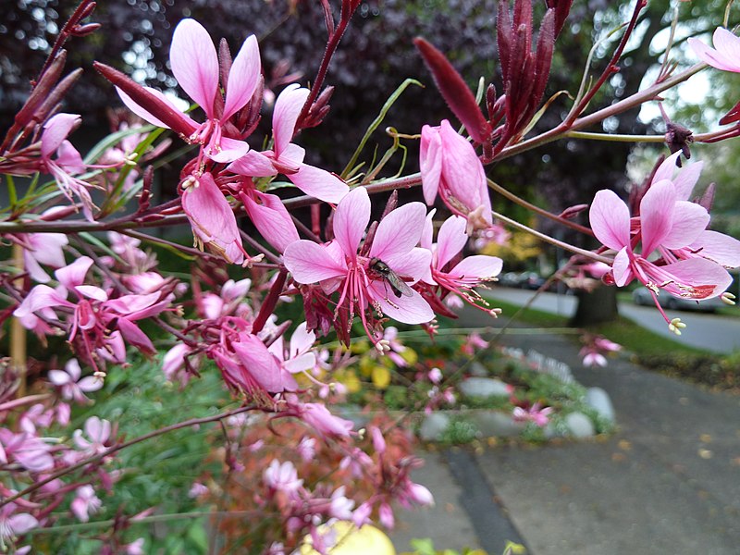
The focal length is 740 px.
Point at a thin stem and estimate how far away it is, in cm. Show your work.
Location: (552, 240)
Edge pixels: (491, 213), (610, 264)
Size in pixels = sqrt((610 - 491)**2 + (264 - 213)**2) = 129 px
Real size ~ 2.7 cm
Depth = focal length * real size / size in pixels = 740 * 2.7 / 129 = 15.5 cm
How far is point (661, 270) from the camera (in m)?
0.153
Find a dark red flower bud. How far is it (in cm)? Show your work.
Location: (455, 92)
Edge pixels: (419, 37), (487, 141)
Size in pixels = sqrt((487 - 419)**2 + (141 - 37)**2) = 124 px
Real size ~ 2.3 cm
Depth = focal length * real size / size in pixels = 740 * 2.3 / 124 = 13.7 cm
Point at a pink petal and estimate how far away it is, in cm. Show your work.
Location: (463, 171)
Edge pixels: (442, 120), (489, 222)
Size in pixels = sqrt((489 - 442)**2 + (222 - 120)**2) = 112 px
Real size ~ 2.1 cm
Depth = focal length * real size / size in pixels = 740 * 2.1 / 112 = 13.9 cm
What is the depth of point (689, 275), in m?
0.151
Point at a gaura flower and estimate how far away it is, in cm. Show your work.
Location: (364, 266)
Edge pixels: (298, 240), (433, 313)
Size in pixels = sqrt((433 - 298)**2 + (313 - 240)**2) = 153 px
Real size ~ 3.1 cm
Depth = focal length * real size / size in pixels = 740 * 3.1 / 153 = 15.0 cm
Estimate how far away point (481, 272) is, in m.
0.182
